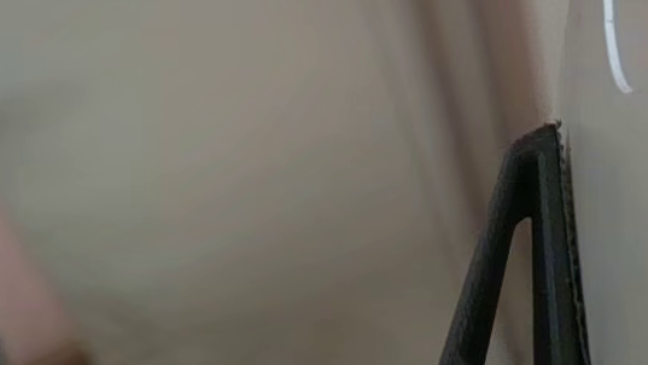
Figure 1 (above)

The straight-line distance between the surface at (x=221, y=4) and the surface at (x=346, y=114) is 0.158 m.
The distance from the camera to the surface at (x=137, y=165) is 0.744 m.
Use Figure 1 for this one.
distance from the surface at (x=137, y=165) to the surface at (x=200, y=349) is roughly 0.251 m
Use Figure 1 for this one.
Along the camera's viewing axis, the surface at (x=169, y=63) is 0.704 m out.
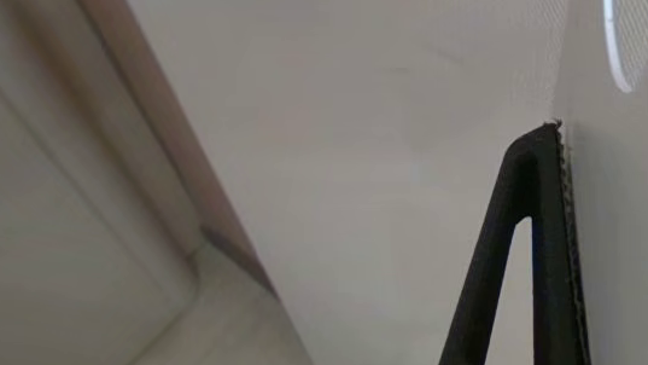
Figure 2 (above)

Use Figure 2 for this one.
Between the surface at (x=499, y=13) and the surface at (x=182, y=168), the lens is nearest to the surface at (x=499, y=13).
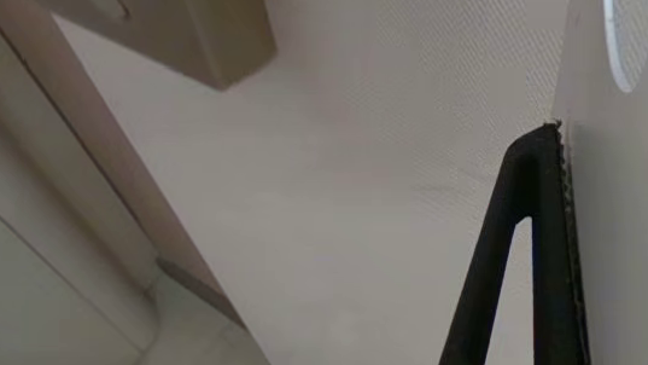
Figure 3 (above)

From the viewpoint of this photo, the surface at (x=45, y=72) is 0.753 m away.
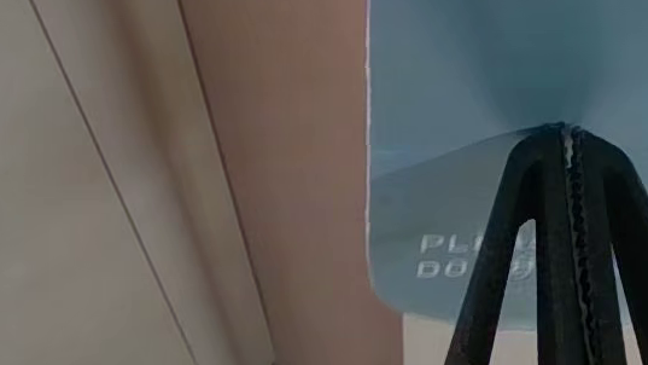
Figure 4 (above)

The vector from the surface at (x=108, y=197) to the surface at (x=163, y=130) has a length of 0.066 m.
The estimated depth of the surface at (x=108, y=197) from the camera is 0.649 m.
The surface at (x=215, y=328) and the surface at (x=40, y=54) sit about 0.384 m from each other.
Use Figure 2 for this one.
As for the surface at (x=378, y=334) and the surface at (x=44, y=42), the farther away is the surface at (x=44, y=42).
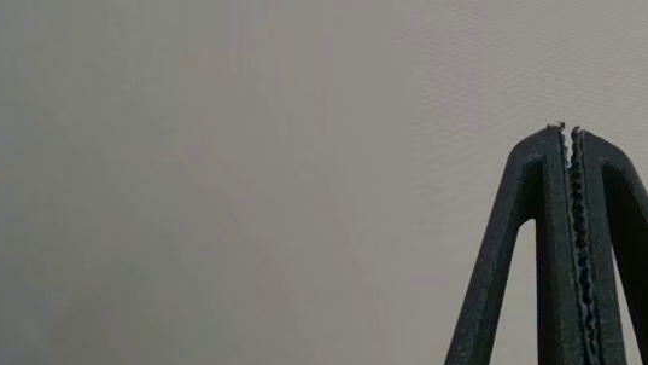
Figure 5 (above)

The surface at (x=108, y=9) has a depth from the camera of 0.500 m.
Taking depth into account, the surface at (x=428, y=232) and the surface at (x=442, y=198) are 0.032 m apart.
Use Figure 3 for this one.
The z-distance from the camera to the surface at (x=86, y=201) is 0.901 m.
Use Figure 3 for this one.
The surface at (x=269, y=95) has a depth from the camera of 0.283 m.
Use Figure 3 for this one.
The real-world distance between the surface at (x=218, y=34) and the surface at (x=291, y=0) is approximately 0.023 m.
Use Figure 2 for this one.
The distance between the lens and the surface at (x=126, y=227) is 0.996 m.
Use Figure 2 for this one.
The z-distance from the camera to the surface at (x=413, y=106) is 0.290 m.
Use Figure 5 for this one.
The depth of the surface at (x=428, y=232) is 0.543 m.
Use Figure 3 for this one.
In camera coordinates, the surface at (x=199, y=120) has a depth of 0.338 m.
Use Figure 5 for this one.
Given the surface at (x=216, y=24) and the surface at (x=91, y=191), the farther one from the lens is the surface at (x=91, y=191).
